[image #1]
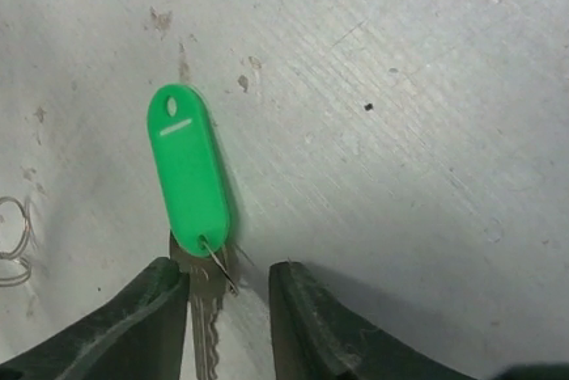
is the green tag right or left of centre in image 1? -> left
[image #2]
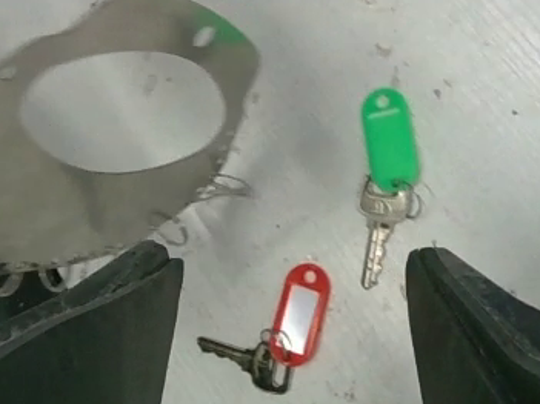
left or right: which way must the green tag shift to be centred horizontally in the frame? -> left
